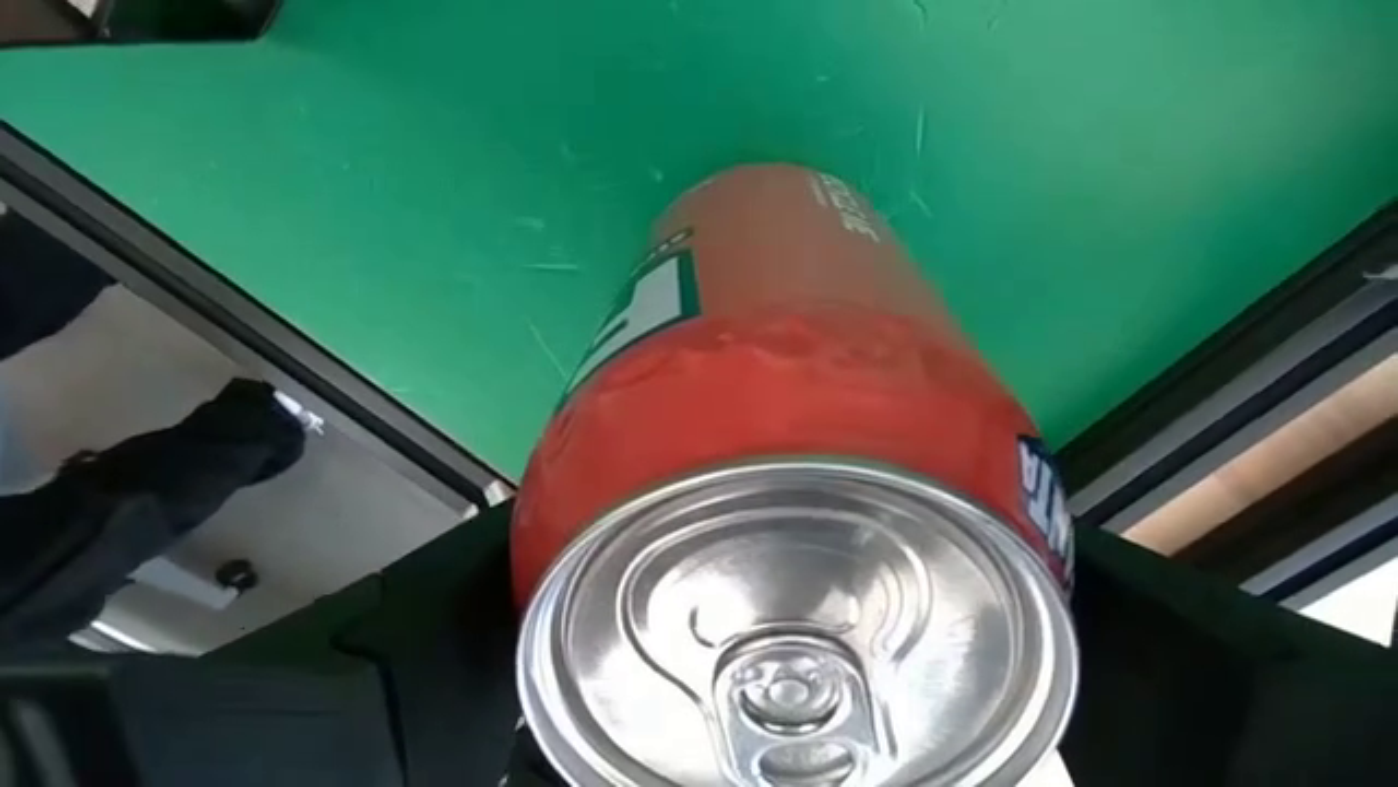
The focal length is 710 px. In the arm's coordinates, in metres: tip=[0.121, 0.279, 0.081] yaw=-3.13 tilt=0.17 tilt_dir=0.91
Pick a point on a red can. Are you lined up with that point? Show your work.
Red can: pixel (798, 503)
Where the gripper would land: (770, 518)
Error right in the picture ≈ 0.002 m
Error up in the picture ≈ 0.029 m
Picture right, in the arm's axes = (cos(yaw), sin(yaw)) = (cos(-3.13), sin(-3.13)) = (-1.000, -0.012)
Picture up, in the arm's axes = (-sin(yaw), cos(yaw)) = (0.012, -1.000)
Move = error right · picture right + error up · picture up = 0.002 · (-1.000, -0.012) + 0.029 · (0.012, -1.000) = (-0.002, -0.029) m
Goal = tip + move = (0.121, 0.279) + (-0.002, -0.029) = (0.119, 0.250) m
Distance to move = √((-0.002)² + (-0.029)²) = 0.029 m
Lined up (within 0.02 m)? 0.029 ≥ 0.02, so no
